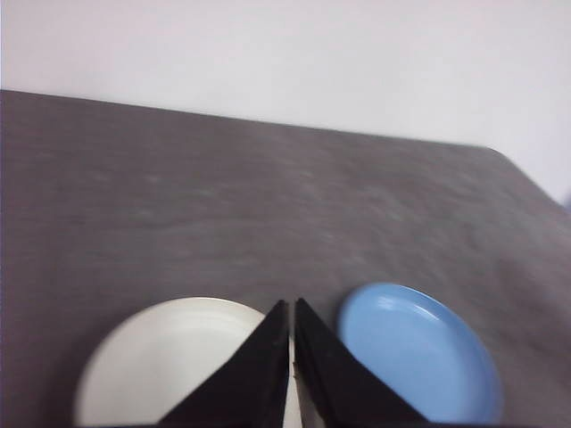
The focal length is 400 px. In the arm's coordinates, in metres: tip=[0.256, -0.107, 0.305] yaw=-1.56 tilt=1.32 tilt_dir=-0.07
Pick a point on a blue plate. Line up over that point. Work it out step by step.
Blue plate: pixel (418, 356)
Where the gripper would land: below the picture
Gap right in the picture ~ 0.244 m
Gap up in the picture ~ 0.220 m
Picture right, in the arm's axes = (cos(yaw), sin(yaw)) = (cos(-1.56), sin(-1.56)) = (0.011, -1.000)
Picture up, in the arm's axes = (-sin(yaw), cos(yaw)) = (1.000, 0.011)
Move = gap right * picture right + gap up * picture up = 0.244 * (0.011, -1.000) + 0.220 * (1.000, 0.011) = (0.223, -0.242) m
Goal = tip + move = (0.256, -0.107) + (0.223, -0.242) = (0.479, -0.349) m
Length of the move = sqrt(0.223**2 + (-0.242)**2) = 0.329 m
Lined up before moving (within 0.02 m)? 0.329 >= 0.02, so no
